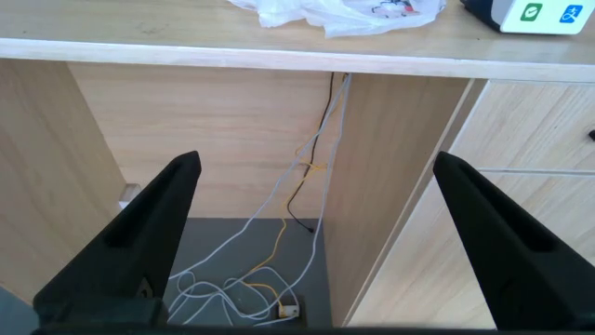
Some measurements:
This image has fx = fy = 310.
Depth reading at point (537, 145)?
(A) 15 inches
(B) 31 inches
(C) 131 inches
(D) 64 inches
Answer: A
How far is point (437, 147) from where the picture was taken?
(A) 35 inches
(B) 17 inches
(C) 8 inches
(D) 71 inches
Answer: B
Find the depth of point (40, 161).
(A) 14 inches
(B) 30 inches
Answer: B
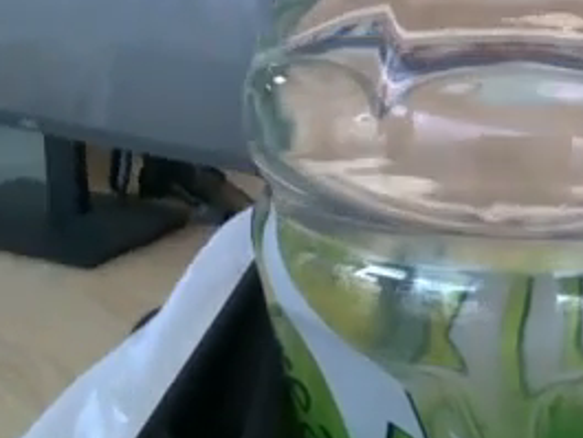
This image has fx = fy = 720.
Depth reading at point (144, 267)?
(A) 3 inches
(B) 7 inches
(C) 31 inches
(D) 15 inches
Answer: C
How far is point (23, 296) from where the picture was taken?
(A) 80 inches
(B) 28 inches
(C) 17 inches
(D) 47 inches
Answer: B
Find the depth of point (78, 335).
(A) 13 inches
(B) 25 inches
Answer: B
